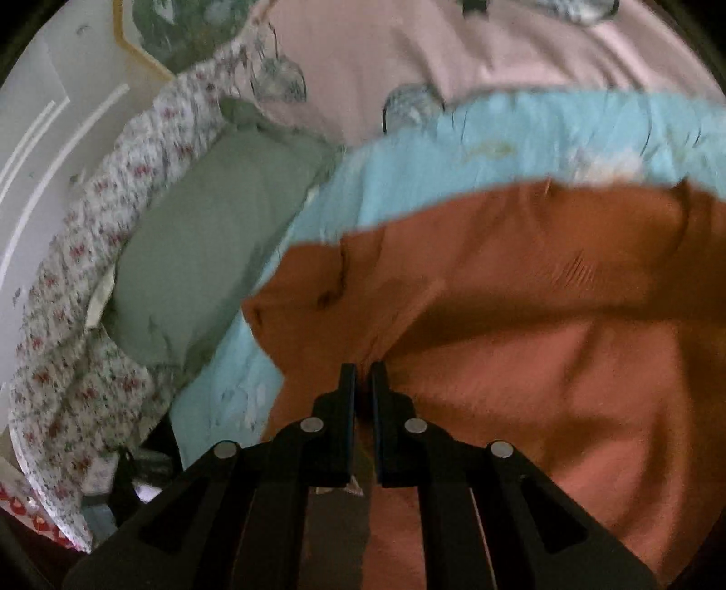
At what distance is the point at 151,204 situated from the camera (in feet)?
1.463

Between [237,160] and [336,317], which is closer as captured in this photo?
[336,317]

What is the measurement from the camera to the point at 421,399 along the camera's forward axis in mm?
169

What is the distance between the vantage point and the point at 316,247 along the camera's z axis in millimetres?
395

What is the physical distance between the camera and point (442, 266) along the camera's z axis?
22.7 centimetres

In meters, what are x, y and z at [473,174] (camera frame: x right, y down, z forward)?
(0.120, -0.132, 0.256)

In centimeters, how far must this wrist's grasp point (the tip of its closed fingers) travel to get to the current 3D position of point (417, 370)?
6.7

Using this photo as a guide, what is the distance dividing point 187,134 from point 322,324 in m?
0.551

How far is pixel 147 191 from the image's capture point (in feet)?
1.406

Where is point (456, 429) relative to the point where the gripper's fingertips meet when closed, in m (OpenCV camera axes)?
(0.057, 0.042, 0.019)

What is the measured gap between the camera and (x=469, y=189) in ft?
0.827

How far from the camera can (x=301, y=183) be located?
0.518m

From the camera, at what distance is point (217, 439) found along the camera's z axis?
0.322 metres

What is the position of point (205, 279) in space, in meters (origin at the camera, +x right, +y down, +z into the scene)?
(-0.286, -0.037, 0.461)

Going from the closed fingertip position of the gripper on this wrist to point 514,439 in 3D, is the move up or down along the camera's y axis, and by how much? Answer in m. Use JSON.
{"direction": "down", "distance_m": 0.044}

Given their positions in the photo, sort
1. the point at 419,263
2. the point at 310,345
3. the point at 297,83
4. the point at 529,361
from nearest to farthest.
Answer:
the point at 529,361 → the point at 419,263 → the point at 310,345 → the point at 297,83

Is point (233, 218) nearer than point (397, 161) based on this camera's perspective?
No

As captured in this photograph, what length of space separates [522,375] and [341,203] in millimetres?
361

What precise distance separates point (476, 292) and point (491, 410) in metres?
0.088

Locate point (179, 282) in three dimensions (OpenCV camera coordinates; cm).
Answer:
(-33.5, -3.2, 44.2)

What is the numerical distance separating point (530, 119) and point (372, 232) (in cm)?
23.1

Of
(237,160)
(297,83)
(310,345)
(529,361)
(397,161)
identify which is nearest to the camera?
(529,361)

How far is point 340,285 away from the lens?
307mm

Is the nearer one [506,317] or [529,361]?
[529,361]

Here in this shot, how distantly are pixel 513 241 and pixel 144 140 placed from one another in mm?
694

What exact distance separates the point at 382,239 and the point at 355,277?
0.049m

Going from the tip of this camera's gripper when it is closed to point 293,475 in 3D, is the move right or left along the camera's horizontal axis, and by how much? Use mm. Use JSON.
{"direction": "left", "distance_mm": 17}
